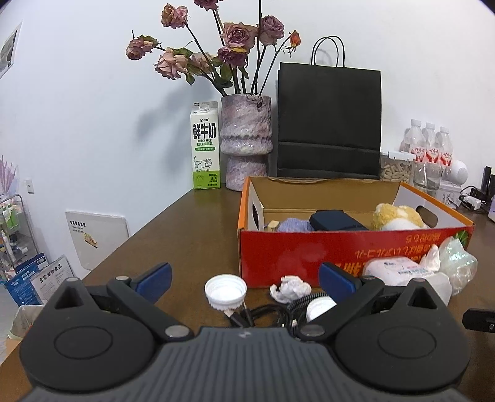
The physical width of the white bottle cap seen at [225, 291] comes out to 40 millimeters.
Of the milk carton seen at [205, 131] and the black paper bag, the more distant from the viewpoint is the milk carton.
The black paper bag seen at [329, 108] lies at a distance from the milk carton seen at [205, 131] of about 312 millimeters.
From the lens, the white bottle cap seen at [225, 291] is about 213 millimeters away.
